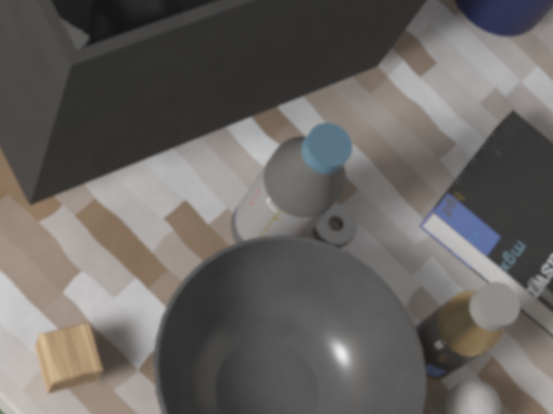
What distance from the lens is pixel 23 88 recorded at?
85.6 centimetres

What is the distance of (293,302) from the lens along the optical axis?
0.962 metres

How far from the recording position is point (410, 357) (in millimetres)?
925

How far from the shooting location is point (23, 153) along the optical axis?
36.03 inches

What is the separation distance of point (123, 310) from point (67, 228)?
0.232 ft

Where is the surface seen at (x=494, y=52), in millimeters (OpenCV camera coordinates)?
(179, -127, 1108)

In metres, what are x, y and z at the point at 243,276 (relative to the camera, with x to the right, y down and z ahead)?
(-0.023, 0.048, 0.941)

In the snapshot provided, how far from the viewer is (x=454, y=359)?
0.929m

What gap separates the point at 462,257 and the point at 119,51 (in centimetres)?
36.7

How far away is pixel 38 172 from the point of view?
2.959 feet

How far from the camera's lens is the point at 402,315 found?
3.038 feet

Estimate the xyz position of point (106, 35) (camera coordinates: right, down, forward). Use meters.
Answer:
(-0.121, -0.122, 0.968)

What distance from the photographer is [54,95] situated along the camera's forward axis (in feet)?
2.646

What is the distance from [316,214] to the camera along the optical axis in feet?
2.955
